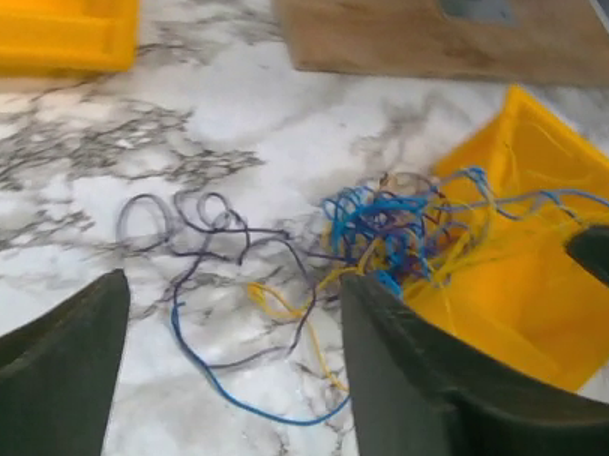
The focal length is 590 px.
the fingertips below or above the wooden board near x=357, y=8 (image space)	Below.
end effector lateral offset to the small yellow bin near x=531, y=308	20 centimeters right.
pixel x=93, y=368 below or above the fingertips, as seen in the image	Below.
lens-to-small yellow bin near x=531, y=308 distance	43 centimeters.
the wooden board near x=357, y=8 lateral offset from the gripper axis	8 centimeters right.
